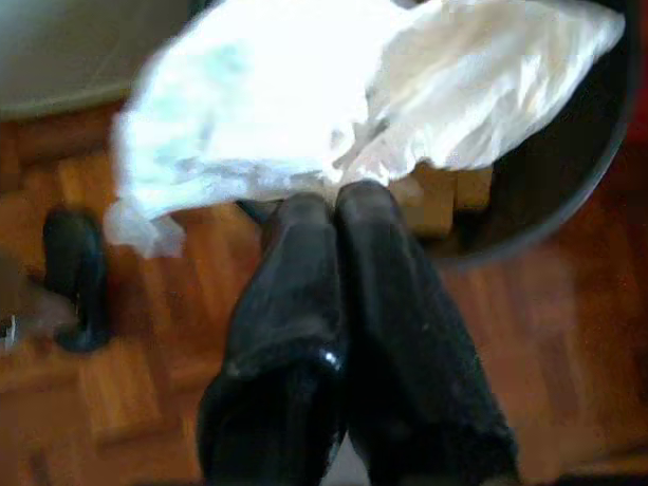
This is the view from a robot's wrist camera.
1. camera distance: the crumpled white plastic bag located at [301, 81] less than the surface at [200, 302]? (yes/no)
Yes
2. camera distance: the wooden parquet floor located at [144, 388] less than the surface at [206, 145]? (yes/no)
No
3. The surface at [178, 265] is less than 34 centimeters from camera, true? (yes/no)
No
4. Work out how far the surface at [584, 378] is from the camera's viewpoint.
The distance from the camera to the surface at [584, 378] is 63.9 centimeters.
5. From this vantage point, how far off is the surface at [171, 332]?
The surface at [171, 332] has a depth from the camera of 61.8 centimeters.
6. Please estimate how far the crumpled white plastic bag located at [301, 81] lies from the wooden parquet floor located at [144, 388].
As the crow flies, the crumpled white plastic bag located at [301, 81] to the wooden parquet floor located at [144, 388] is 63.9 centimeters.
7. What's the z-distance of the surface at [566, 424] from the camera?
Relative to the camera, the surface at [566, 424] sits at a depth of 64.2 centimeters.
8. Looking at this photo, what's the depth of the surface at [33, 224]?
The surface at [33, 224] appears at a camera distance of 60.4 centimeters.
